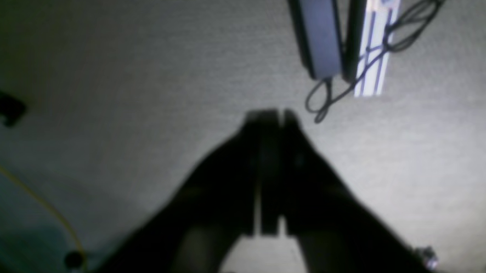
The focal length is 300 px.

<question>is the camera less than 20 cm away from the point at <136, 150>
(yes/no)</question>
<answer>No.</answer>
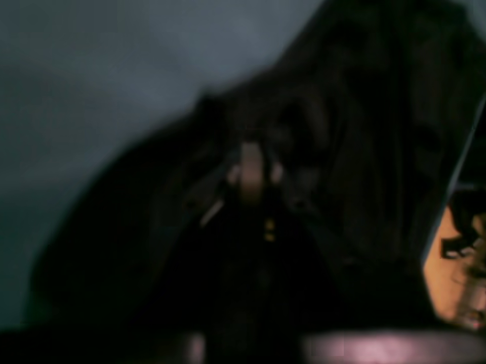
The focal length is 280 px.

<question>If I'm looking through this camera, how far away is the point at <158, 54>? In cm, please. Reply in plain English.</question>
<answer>16.7 cm or so.</answer>
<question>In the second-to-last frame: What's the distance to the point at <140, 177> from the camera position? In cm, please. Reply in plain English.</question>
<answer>It's 32.1 cm away.</answer>
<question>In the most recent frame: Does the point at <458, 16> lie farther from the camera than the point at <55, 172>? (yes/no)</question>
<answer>Yes.</answer>
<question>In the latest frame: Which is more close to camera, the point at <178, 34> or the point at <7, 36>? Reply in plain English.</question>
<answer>The nearer one is the point at <7, 36>.</answer>
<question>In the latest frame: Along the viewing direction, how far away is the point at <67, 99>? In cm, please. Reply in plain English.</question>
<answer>Estimated at 14.6 cm.</answer>
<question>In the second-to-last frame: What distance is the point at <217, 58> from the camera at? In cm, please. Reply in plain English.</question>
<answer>It's 24.1 cm away.</answer>
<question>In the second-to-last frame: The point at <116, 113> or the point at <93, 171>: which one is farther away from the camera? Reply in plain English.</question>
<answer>The point at <93, 171> is the farther one.</answer>
